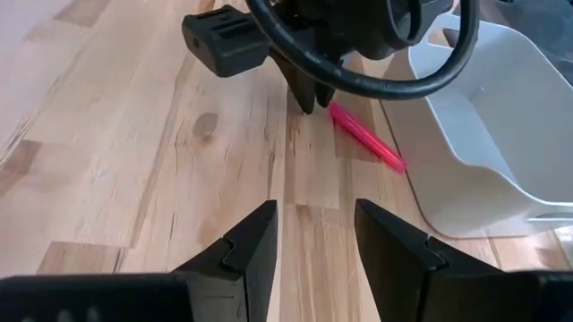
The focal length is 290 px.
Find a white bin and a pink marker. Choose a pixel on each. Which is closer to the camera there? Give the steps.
White bin: at (484, 133), depth: about 31.3 cm
Pink marker: at (341, 115), depth: about 26.5 cm
Depths: 26.5 < 31.3
Closer: pink marker
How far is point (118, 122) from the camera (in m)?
0.21
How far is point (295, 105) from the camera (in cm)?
26.9
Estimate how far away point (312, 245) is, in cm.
19.8
